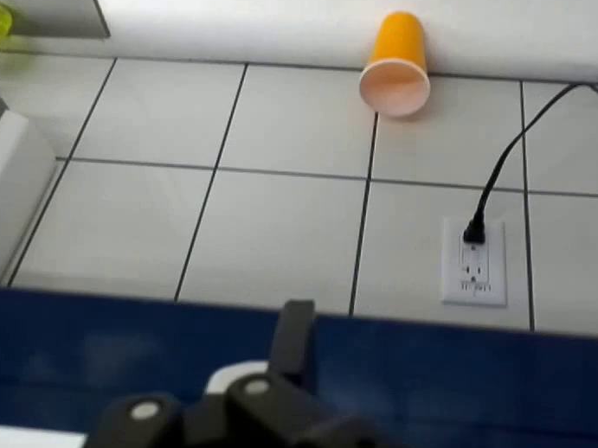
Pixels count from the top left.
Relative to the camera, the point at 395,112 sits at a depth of 87.0 cm.
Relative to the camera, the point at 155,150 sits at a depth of 88.8 cm.
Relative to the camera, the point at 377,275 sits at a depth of 73.6 cm.
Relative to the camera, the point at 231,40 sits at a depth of 94.7 cm.
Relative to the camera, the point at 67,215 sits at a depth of 83.7 cm.
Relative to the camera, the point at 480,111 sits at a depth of 87.5 cm.
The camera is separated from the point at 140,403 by 11.0 cm.
